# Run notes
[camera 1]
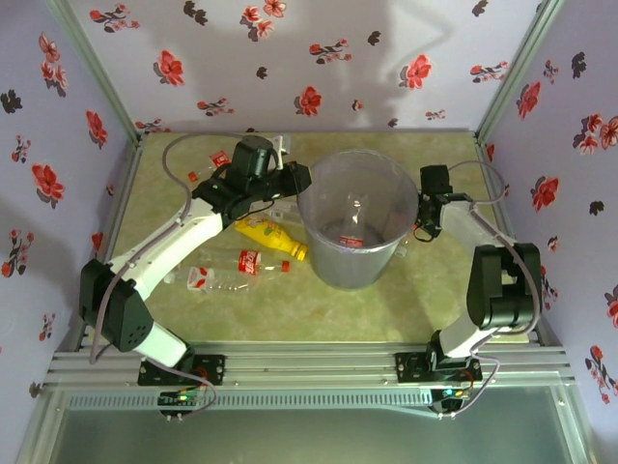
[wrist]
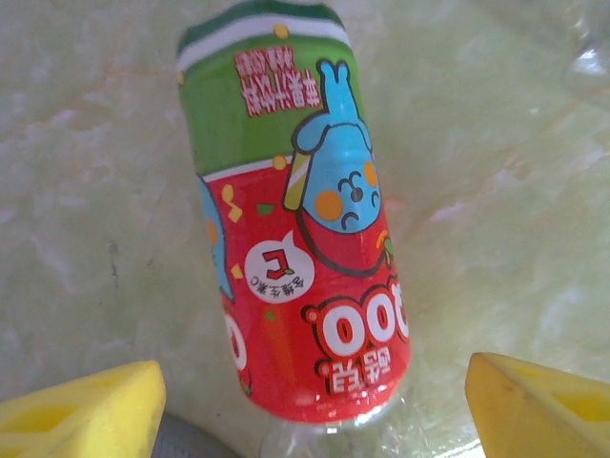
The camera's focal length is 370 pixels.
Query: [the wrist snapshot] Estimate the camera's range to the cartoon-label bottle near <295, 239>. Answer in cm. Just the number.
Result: 10.2
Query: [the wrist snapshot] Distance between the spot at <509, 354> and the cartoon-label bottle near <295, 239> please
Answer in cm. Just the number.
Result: 10.1
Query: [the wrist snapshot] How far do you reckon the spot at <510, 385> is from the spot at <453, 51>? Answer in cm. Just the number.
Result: 12.5
